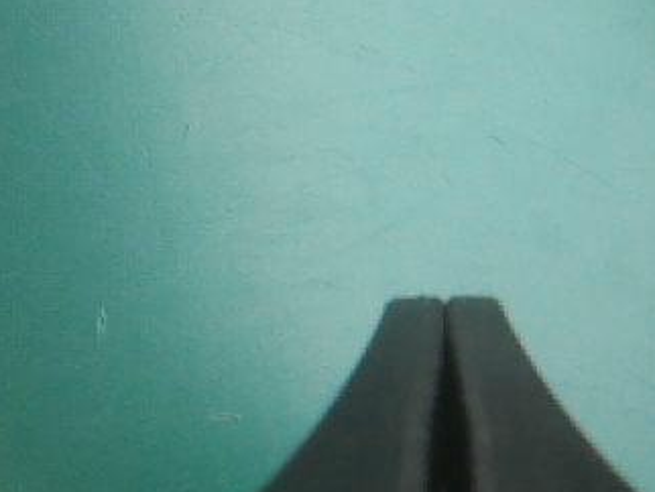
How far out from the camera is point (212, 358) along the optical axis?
0.339 metres

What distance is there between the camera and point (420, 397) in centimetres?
9.4

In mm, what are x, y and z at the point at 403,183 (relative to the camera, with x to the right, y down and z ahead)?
(26, -21, 350)

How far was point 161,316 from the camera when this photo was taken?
340 mm

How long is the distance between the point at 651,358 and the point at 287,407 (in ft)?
0.408

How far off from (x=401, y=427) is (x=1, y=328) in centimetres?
27.0

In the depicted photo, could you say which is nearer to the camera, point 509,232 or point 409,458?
point 409,458

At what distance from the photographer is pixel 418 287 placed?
345 mm

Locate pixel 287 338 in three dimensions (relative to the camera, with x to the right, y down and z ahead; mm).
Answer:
(-12, 30, 341)

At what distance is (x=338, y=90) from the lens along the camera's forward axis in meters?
0.352

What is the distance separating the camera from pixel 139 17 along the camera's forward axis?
0.353 metres

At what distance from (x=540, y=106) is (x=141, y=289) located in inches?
5.94

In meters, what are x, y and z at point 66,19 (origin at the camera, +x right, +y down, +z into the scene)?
(-0.089, -0.078, 0.351)

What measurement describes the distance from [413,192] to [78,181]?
11.1cm

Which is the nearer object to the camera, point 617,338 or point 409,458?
point 409,458

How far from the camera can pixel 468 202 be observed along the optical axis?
350 mm

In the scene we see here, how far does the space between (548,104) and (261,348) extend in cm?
13.2

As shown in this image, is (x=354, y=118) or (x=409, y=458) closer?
(x=409, y=458)

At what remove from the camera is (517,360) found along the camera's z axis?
0.100 meters

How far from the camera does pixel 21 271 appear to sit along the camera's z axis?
33.9 centimetres

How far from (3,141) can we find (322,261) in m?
0.112
